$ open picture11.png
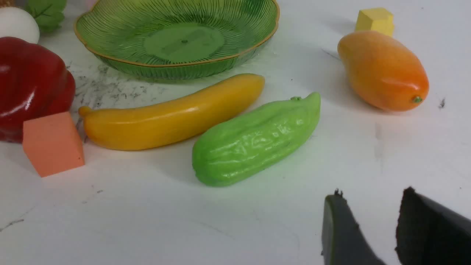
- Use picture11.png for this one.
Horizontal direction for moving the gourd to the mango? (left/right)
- Right
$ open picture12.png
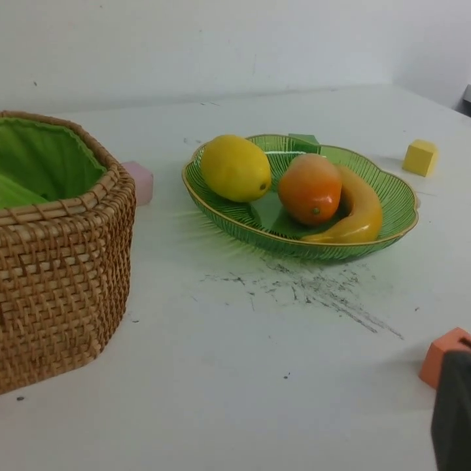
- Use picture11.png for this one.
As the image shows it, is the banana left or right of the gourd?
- Left
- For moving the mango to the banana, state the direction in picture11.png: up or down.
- Down
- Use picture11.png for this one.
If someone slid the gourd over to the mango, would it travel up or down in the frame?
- Up
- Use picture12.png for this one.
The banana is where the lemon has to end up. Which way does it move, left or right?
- Right
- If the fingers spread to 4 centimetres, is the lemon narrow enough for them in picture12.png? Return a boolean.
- False
